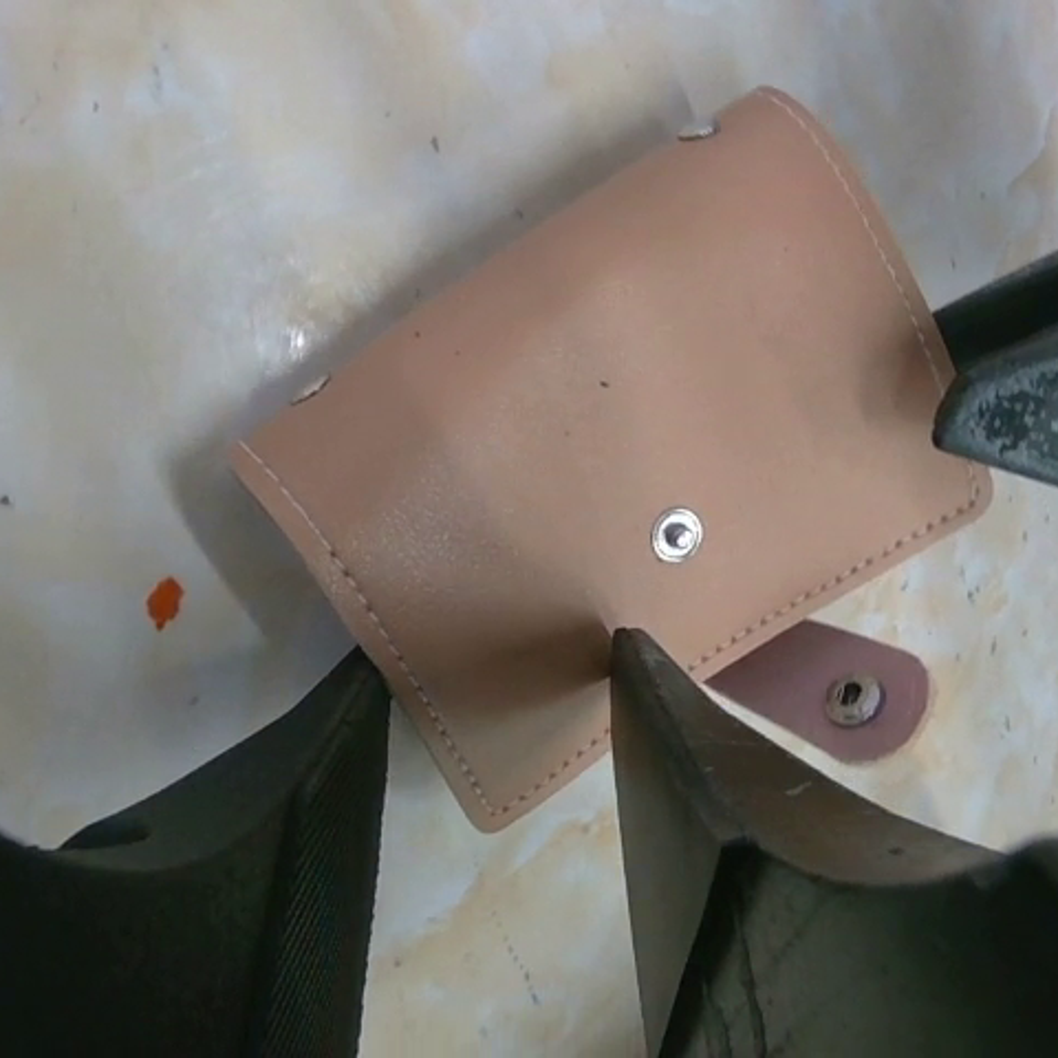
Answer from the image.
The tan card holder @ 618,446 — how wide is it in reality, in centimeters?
About 10.0 centimeters
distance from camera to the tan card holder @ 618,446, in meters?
About 0.140 meters
